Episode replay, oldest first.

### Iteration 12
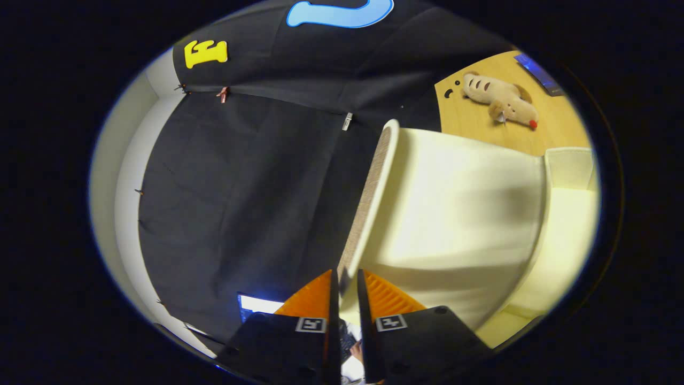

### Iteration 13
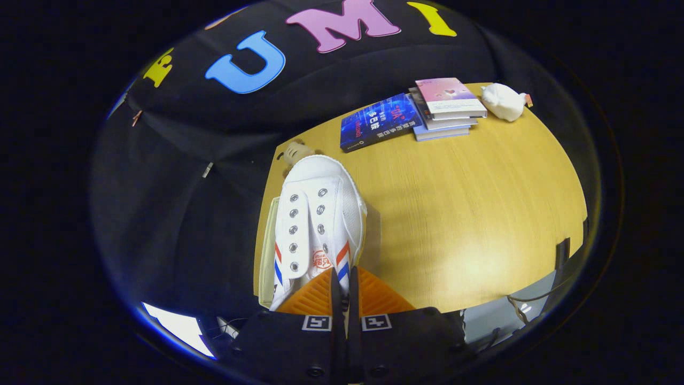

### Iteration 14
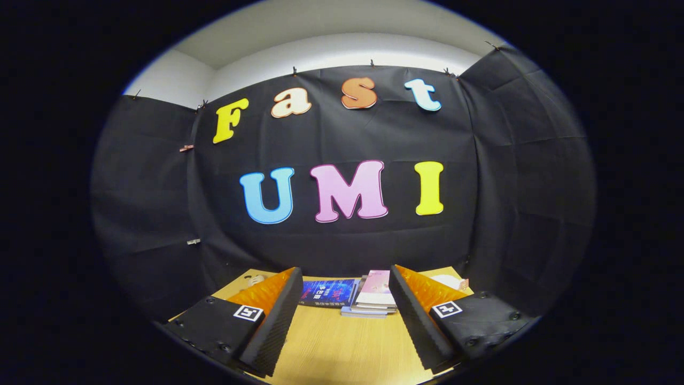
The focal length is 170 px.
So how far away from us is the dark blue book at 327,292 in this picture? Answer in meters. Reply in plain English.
Estimated at 0.594 m.
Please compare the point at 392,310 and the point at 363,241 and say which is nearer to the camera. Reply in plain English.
Closer: the point at 392,310
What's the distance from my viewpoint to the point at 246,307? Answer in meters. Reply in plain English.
0.065 m, roughly.
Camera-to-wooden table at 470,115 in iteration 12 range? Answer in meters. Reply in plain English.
Roughly 0.345 m from the viewpoint.
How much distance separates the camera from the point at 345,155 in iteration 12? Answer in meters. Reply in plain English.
I'd say 0.797 m.
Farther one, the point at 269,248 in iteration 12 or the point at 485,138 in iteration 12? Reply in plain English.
The point at 269,248 in iteration 12 is deeper.
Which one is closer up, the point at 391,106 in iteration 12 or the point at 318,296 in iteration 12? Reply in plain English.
That would be the point at 318,296 in iteration 12.
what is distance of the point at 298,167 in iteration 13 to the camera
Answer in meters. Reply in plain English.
Roughly 0.167 m from the viewpoint.
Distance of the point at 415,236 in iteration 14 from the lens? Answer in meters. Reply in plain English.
Depth: 0.863 m.
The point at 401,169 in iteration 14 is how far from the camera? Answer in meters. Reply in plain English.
It's 0.864 m away.
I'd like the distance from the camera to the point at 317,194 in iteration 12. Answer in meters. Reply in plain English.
Around 0.775 m.
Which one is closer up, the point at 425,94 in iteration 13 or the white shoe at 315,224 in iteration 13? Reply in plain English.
The white shoe at 315,224 in iteration 13 is nearer.
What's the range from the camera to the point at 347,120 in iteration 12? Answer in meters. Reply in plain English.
That's 0.781 m.
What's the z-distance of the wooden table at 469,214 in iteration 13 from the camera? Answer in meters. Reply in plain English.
Approximately 0.308 m.
